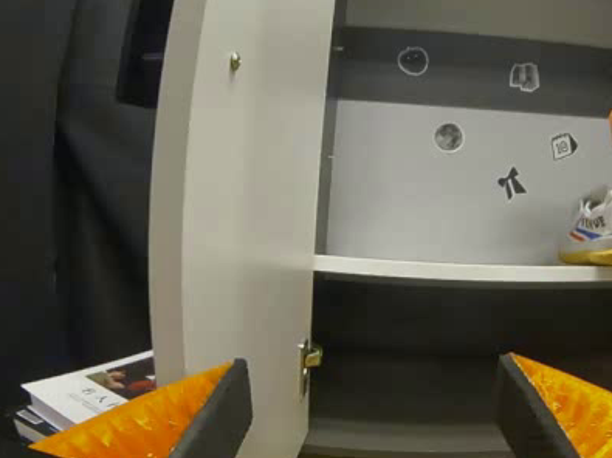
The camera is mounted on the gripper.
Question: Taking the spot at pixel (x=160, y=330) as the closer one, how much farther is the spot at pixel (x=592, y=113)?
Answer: 41.9 centimeters.

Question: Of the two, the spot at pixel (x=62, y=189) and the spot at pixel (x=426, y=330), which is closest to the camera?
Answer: The spot at pixel (x=426, y=330).

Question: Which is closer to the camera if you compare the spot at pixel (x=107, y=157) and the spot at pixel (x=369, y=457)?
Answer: The spot at pixel (x=369, y=457).

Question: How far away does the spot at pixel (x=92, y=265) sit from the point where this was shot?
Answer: 95.0 centimeters.

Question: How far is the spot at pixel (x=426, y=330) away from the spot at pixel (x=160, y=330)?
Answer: 54.6 centimeters.

